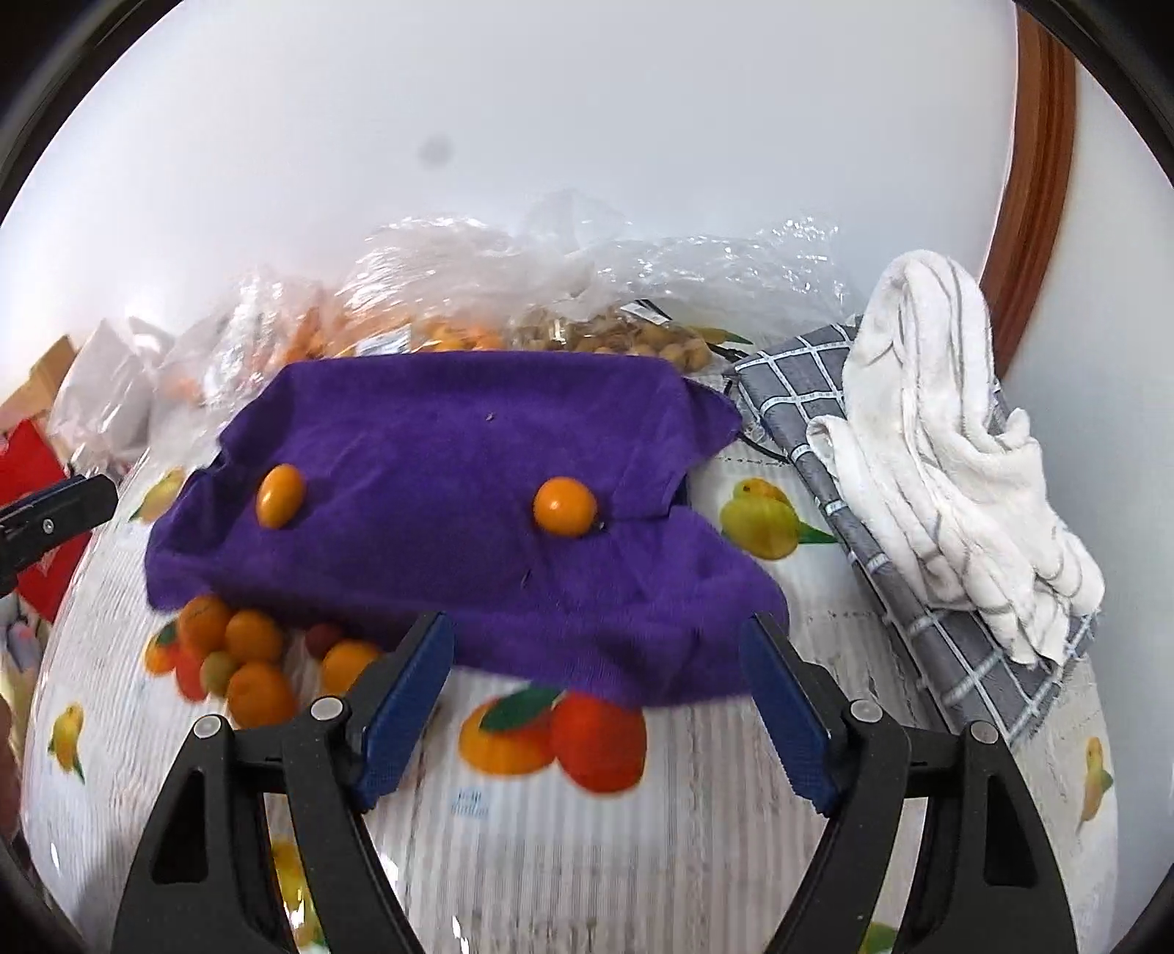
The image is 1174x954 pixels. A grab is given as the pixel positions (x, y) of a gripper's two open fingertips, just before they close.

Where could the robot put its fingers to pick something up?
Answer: [[523, 490], [599, 564]]

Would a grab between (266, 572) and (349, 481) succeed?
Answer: No

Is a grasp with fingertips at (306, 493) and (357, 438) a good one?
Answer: No

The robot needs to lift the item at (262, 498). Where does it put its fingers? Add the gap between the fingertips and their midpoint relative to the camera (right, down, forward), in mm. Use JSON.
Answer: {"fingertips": [[261, 536], [310, 476]], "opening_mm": 56, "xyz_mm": [-206, 4, 248]}

